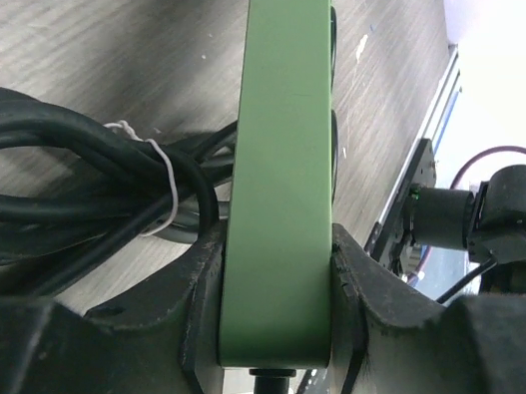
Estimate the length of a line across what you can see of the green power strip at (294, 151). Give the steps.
True size ≈ 2.8 cm
Edge pixels: (235, 150), (331, 153)
Size in pixels = √((331 − 235)² + (153 − 150)²) = 96 px
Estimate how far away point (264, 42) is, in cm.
14.0
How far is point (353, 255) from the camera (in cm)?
10.9
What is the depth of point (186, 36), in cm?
19.2
